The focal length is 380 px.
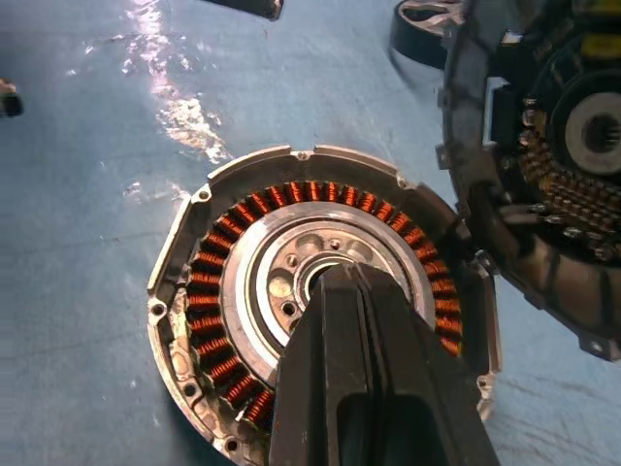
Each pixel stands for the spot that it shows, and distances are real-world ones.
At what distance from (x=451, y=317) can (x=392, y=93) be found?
126mm

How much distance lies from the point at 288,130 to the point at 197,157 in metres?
0.042

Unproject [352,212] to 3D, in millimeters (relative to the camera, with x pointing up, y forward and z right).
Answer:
(7, 120, 15)

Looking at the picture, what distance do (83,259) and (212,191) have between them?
5.2cm

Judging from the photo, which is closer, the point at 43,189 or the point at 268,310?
the point at 268,310

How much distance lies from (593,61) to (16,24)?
21.8cm

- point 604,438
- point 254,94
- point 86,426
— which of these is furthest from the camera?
point 254,94

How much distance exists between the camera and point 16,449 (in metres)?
0.100

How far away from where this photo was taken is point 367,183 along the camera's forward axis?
0.128 meters

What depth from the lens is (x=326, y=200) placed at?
0.122 metres

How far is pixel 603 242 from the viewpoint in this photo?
3.18 inches

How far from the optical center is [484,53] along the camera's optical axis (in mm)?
92

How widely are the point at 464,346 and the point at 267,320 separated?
5.6 cm

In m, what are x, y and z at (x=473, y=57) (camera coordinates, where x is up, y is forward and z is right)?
(0.044, 0.095, 0.042)

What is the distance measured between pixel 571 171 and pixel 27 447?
0.491ft

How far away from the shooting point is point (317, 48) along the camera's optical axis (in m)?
0.202

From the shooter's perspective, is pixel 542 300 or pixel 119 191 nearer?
pixel 542 300

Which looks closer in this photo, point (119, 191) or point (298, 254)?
point (298, 254)

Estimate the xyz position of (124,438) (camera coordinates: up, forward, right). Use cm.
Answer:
(-5.6, 10.5, -5.0)

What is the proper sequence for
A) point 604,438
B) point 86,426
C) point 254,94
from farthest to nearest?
point 254,94
point 604,438
point 86,426

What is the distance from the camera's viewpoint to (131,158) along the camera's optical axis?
0.147 m

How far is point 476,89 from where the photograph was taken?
0.098 meters

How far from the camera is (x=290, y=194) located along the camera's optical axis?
121 millimetres
